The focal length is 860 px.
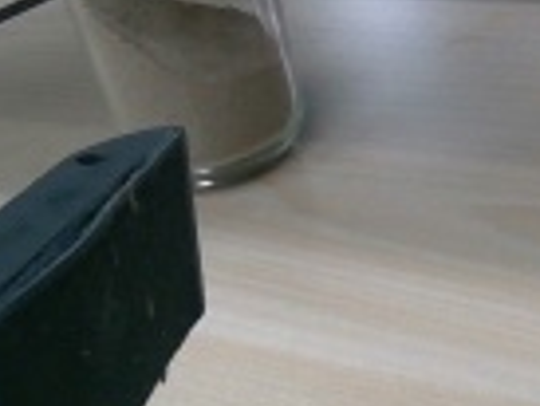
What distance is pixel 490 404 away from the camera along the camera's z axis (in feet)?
0.752

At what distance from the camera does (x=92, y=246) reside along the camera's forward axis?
0.264 feet

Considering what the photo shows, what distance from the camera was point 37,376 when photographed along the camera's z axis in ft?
0.243

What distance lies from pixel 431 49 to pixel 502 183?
14.5cm

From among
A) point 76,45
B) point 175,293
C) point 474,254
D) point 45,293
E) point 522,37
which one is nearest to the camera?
point 45,293

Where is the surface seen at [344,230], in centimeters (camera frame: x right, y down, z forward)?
(2.8, 1.0, 31.7)

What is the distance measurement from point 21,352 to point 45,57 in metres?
0.499

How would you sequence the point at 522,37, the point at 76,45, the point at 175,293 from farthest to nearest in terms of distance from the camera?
the point at 76,45, the point at 522,37, the point at 175,293

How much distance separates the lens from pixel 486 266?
27.9 centimetres

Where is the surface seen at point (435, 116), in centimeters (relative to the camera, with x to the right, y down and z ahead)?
(7.3, -3.8, 37.8)

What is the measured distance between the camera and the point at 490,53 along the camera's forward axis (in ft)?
1.399

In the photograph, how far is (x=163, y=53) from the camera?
13.13 inches

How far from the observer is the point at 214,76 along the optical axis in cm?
33.9

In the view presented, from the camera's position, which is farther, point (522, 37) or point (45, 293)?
point (522, 37)

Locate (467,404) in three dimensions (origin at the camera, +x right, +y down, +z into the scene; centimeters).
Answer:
(5.3, 5.4, 23.2)

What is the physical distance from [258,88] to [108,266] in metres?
0.271

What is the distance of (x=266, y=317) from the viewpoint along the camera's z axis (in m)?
0.285

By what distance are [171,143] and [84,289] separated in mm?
21

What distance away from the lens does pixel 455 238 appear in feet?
0.976

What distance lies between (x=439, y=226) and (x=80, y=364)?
23.8cm

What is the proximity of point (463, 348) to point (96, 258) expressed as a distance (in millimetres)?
187

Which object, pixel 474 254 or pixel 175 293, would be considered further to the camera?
pixel 474 254
